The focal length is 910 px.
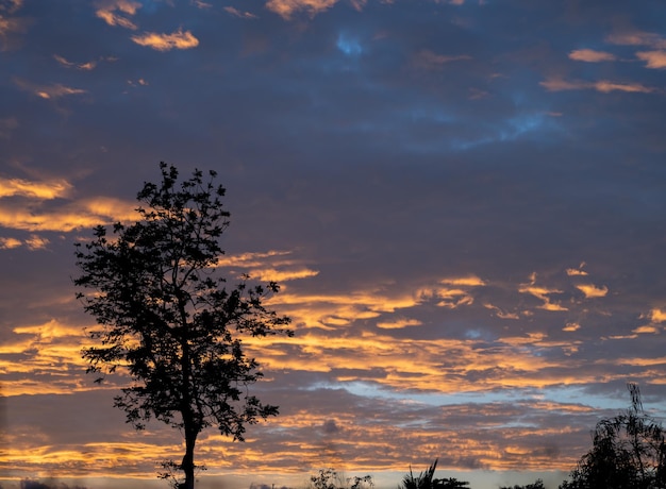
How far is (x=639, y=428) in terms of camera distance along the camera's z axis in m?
52.9

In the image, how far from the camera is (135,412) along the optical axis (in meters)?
54.9

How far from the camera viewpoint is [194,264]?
56.2 m

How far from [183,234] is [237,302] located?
539cm

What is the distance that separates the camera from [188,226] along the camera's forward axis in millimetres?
56219

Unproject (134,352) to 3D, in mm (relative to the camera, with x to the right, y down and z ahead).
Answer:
(-11898, 6475, 54500)

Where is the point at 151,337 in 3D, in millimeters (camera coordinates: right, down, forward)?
(-10940, 5614, 54812)

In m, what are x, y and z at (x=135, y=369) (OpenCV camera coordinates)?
(-11.80, 7.47, 54.34)

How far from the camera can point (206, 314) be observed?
182 feet

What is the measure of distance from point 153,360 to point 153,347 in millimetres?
827

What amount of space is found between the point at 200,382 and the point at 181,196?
11.5m

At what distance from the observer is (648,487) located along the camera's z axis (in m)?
47.7

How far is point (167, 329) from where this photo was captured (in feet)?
180

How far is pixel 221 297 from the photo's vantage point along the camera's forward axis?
55.9 m

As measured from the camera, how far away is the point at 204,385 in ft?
179
